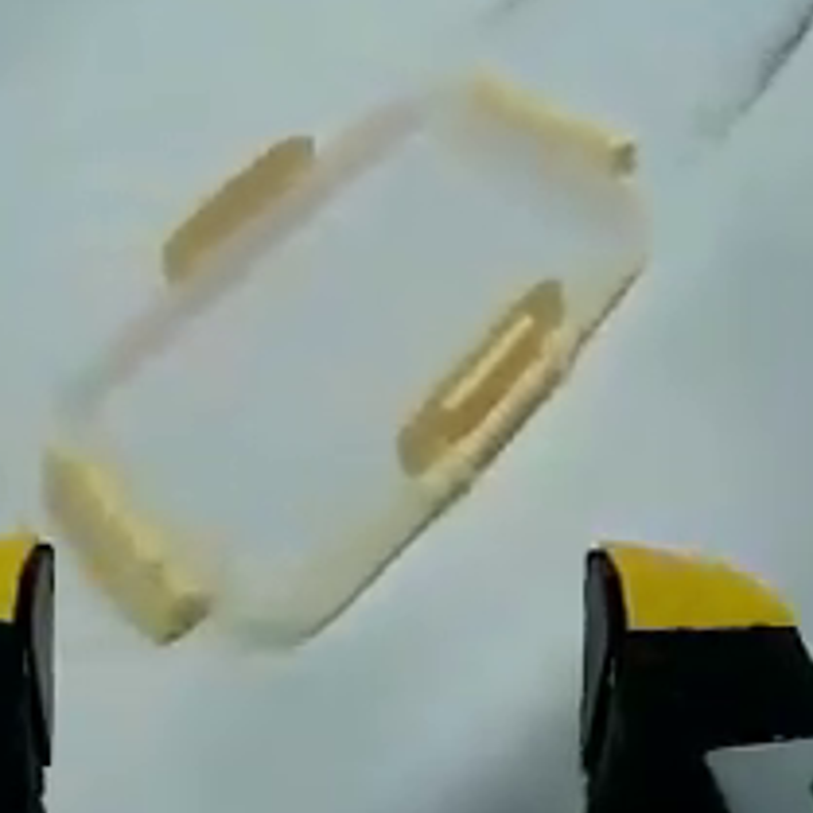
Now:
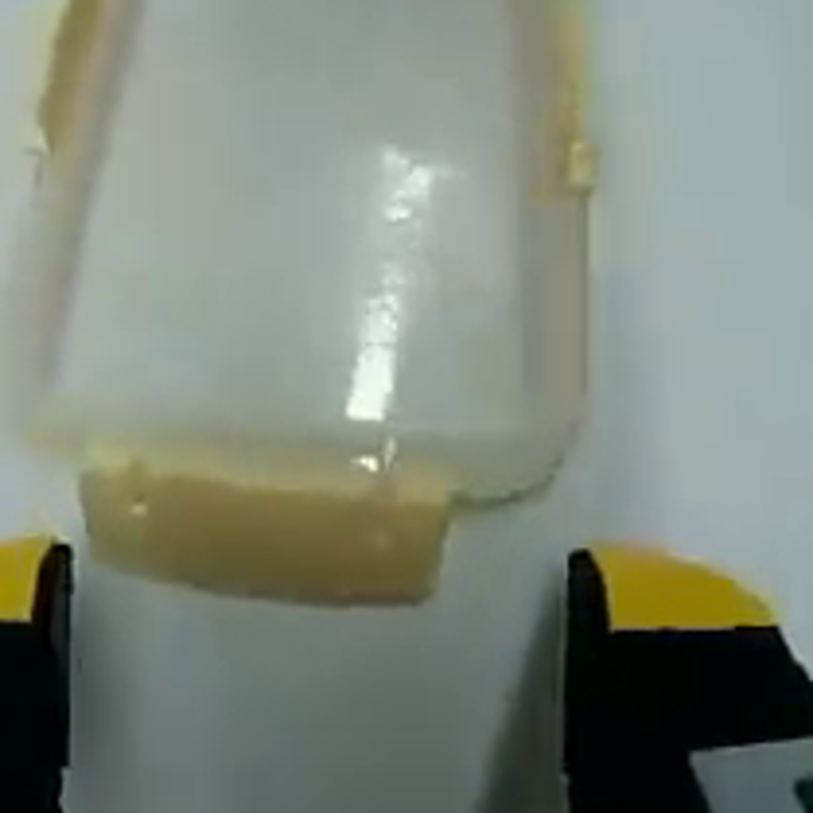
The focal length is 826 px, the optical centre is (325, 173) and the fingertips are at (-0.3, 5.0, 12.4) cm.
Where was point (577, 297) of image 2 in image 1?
[399, 546]
